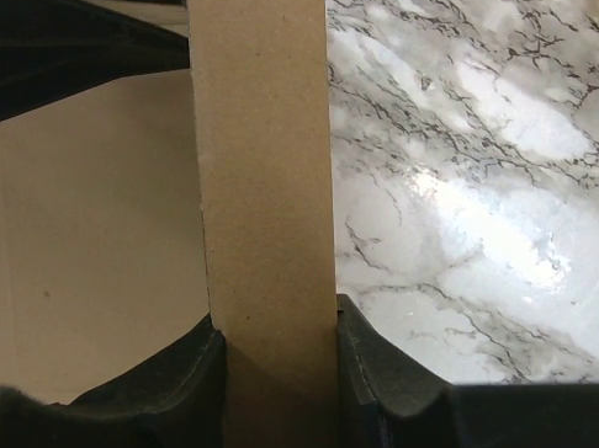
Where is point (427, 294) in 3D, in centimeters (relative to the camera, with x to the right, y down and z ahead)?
(6.5, 3.6, 24.5)

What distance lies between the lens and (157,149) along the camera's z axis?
24.5cm

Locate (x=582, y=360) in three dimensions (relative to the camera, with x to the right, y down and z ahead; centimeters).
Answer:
(14.6, 7.0, 24.3)

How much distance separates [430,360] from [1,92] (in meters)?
0.218

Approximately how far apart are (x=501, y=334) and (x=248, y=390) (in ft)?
0.584

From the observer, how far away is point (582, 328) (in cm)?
24.1

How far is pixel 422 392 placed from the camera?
0.240ft

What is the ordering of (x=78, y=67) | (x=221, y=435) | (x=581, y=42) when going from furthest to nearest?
(x=581, y=42) → (x=78, y=67) → (x=221, y=435)

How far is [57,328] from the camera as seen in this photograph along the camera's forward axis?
257 mm

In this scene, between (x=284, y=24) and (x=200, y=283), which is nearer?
(x=284, y=24)

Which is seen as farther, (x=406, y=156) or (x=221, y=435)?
(x=406, y=156)

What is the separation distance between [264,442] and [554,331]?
0.624 feet

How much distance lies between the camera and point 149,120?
0.244 m

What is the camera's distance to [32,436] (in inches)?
1.47

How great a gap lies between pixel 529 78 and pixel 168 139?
179mm

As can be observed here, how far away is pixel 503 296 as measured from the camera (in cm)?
24.3

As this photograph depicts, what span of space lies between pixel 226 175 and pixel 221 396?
0.150 ft

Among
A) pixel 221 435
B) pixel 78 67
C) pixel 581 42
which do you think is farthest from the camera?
pixel 581 42

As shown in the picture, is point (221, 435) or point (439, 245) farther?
point (439, 245)

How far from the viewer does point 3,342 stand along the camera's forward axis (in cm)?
26.0

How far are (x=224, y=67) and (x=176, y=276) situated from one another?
0.166 metres

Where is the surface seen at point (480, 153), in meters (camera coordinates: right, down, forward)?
(0.089, -0.035, 0.237)

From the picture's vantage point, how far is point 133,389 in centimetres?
7.7
